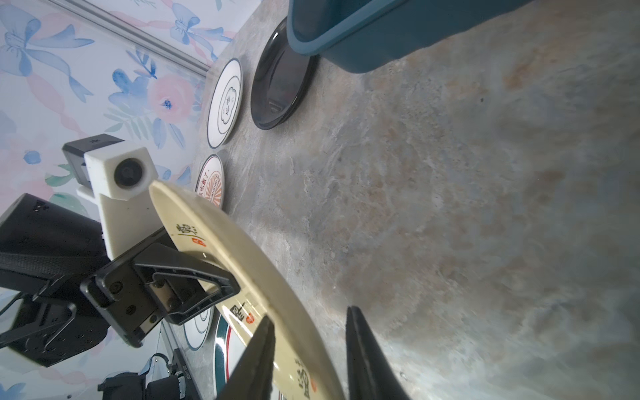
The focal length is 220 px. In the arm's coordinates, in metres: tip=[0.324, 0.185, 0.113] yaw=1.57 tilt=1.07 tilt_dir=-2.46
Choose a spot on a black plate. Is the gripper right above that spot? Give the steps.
Black plate: pixel (285, 68)
Where the gripper would land: (414, 305)
Error right in the picture: about -0.146 m
Error up in the picture: about 0.291 m
Picture right, in the arm's axes = (cos(yaw), sin(yaw)) = (cos(1.57), sin(1.57)) = (0.001, 1.000)
Picture up, in the arm's axes = (-sin(yaw), cos(yaw)) = (-1.000, 0.001)
Move = error right * picture right + error up * picture up = -0.146 * (0.001, 1.000) + 0.291 * (-1.000, 0.001) = (-0.291, -0.146) m
New position = tip + move = (0.324, 0.185) + (-0.291, -0.146) = (0.033, 0.039) m
Length of the move = sqrt((-0.291)^2 + (-0.146)^2) = 0.326 m
Lined up (within 0.02 m)? 0.326 >= 0.02, so no
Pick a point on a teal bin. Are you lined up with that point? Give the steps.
Teal bin: pixel (361, 34)
Where the gripper would land: (414, 305)
Error right in the picture: about 0.017 m (measured parallel to the ground, though from here the point appears left of the landing spot)
Error up in the picture: about 0.162 m
Picture right, in the arm's axes = (cos(yaw), sin(yaw)) = (cos(1.57), sin(1.57)) = (0.001, 1.000)
Picture up, in the arm's axes = (-sin(yaw), cos(yaw)) = (-1.000, 0.001)
Move = error right * picture right + error up * picture up = 0.017 * (0.001, 1.000) + 0.162 * (-1.000, 0.001) = (-0.162, 0.017) m
New position = tip + move = (0.324, 0.185) + (-0.162, 0.017) = (0.162, 0.202) m
Length of the move = sqrt((-0.162)^2 + 0.017^2) = 0.163 m
Lined up (within 0.02 m)? 0.163 >= 0.02, so no
